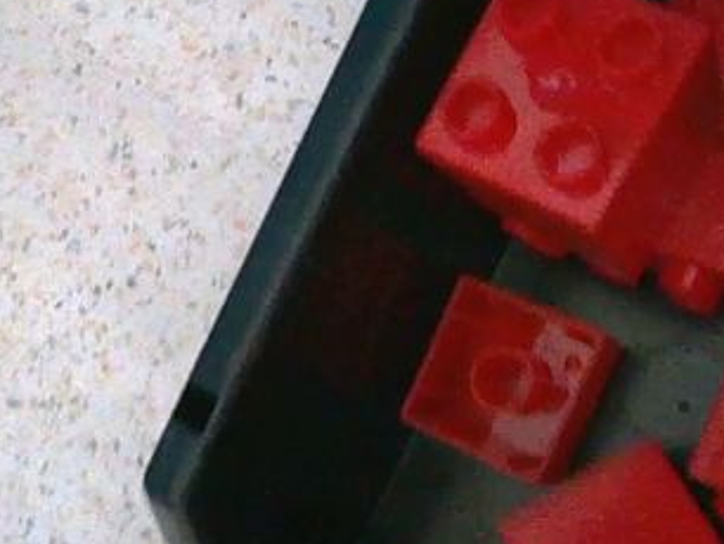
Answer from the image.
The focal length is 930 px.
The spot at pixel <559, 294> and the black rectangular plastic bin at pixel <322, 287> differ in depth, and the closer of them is the black rectangular plastic bin at pixel <322, 287>.
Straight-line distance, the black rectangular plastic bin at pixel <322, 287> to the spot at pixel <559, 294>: 69mm.
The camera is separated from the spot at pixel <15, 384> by 271mm.
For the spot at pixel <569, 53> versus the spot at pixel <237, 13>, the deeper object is the spot at pixel <237, 13>.
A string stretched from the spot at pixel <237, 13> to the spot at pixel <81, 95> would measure 56mm.
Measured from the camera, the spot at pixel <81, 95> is 279mm away.
